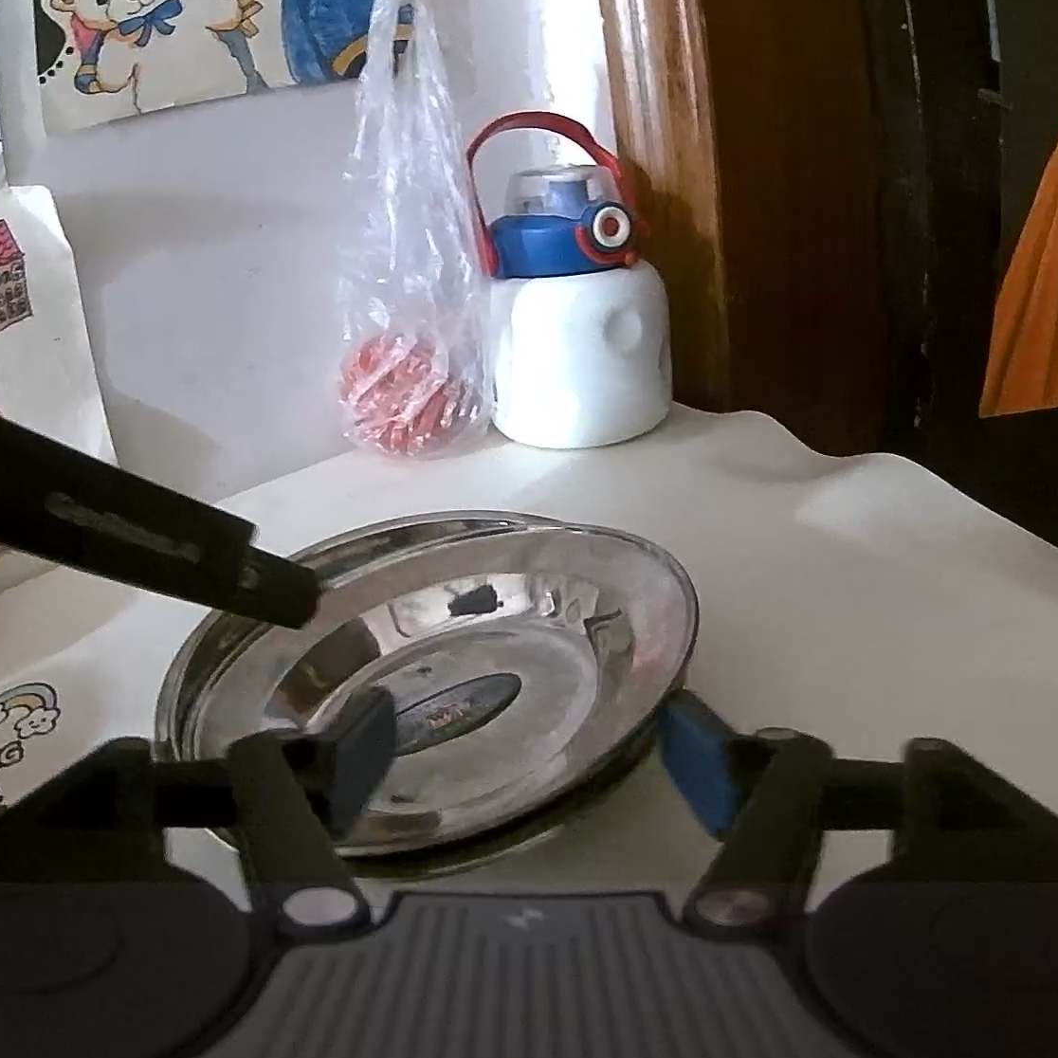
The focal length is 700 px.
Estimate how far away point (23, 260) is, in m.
0.298
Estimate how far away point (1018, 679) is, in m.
0.200
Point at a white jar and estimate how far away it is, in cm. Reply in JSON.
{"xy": [579, 346], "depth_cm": 37.4}
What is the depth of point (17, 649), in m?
0.289
